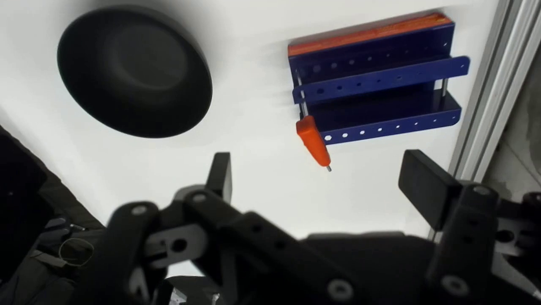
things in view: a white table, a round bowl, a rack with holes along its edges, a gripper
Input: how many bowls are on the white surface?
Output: just one
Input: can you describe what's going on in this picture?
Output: a gripper's dark jaws are open over a white surface. a round dish sits on one side, and a blue metal rack with holes in it and an orange-handled object by its corner sits on the other. there's a metal frame along the right edge and some dark clutter at the lower left.
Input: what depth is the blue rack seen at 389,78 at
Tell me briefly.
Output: Roughly 12.7 inches.
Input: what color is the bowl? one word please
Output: black
